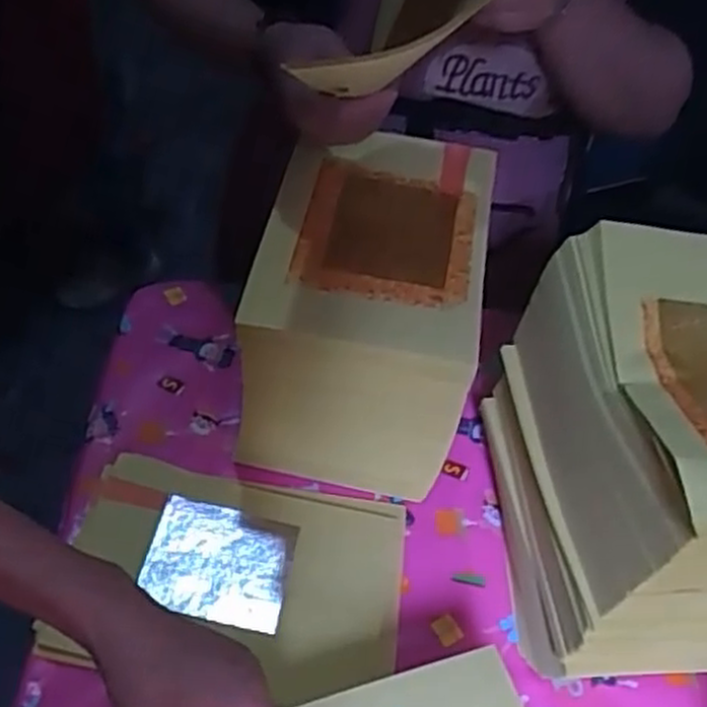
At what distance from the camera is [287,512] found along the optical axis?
0.64 metres

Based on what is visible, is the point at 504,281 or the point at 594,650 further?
the point at 504,281

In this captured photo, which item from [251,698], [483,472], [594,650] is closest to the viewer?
[251,698]

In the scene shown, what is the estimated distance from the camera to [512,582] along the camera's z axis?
0.61m

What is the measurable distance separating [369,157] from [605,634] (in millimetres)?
388

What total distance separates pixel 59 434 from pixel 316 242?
4.851 feet

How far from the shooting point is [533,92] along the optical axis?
2.254 feet

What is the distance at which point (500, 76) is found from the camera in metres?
0.66

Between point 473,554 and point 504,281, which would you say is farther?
point 504,281

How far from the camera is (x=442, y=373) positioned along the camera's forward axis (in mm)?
535

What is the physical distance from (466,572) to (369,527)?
3.21 inches

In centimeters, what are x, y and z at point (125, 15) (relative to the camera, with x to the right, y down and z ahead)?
(-39.4, -58.2, 139.4)

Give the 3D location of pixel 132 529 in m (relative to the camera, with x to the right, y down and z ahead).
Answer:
(-0.172, 0.137, 0.614)

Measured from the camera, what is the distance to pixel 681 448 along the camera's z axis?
0.43 metres

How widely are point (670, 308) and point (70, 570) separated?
39.4 centimetres

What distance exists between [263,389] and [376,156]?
0.690ft

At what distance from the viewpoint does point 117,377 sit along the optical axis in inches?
27.01

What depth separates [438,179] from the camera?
0.64 m

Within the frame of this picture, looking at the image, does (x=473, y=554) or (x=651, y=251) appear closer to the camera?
(x=651, y=251)

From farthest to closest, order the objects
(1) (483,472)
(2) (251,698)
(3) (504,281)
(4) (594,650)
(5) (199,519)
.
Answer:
(3) (504,281) → (1) (483,472) → (5) (199,519) → (4) (594,650) → (2) (251,698)

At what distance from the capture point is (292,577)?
602mm

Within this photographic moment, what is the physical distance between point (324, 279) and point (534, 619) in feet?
0.93

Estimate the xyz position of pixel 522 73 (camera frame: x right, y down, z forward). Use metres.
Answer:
(0.136, -0.225, 0.664)
